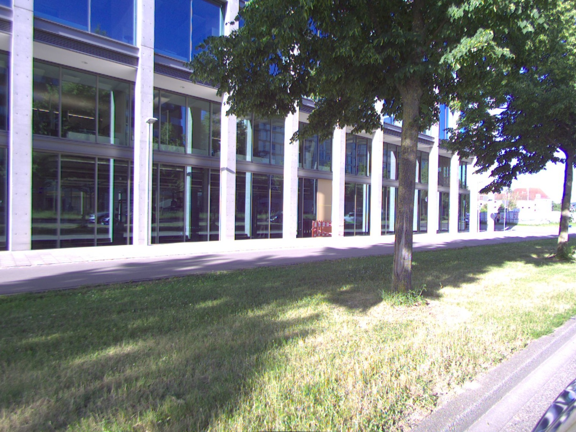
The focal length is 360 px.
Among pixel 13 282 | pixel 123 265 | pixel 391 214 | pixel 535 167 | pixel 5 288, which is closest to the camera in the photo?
pixel 5 288

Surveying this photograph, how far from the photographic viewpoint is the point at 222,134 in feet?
52.6

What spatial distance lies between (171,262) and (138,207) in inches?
190

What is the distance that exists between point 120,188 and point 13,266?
8.06 meters

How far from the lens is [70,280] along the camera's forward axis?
731 centimetres

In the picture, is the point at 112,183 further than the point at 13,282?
Yes

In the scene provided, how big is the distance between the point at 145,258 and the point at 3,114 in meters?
7.58

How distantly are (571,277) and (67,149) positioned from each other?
52.5ft

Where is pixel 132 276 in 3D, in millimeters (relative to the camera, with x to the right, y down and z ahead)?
(-3397, 1275, 7848)

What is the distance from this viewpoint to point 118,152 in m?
14.6

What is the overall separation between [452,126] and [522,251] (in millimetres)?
5575

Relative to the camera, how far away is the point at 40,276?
7.69m

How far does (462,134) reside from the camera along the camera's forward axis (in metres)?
13.4

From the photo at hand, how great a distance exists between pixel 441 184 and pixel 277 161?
18596mm

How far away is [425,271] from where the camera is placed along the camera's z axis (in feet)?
29.4

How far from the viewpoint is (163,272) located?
27.3 feet

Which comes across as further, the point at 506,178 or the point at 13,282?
the point at 506,178

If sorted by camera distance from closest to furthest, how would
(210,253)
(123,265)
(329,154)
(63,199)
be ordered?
(123,265), (210,253), (63,199), (329,154)

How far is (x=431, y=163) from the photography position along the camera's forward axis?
28086 mm

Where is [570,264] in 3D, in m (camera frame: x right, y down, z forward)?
(8.31, 1.37, 10.53)

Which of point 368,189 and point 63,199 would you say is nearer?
point 63,199

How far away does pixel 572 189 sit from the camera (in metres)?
12.3

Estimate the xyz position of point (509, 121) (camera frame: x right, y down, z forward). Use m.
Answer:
(8.21, -3.38, 13.20)
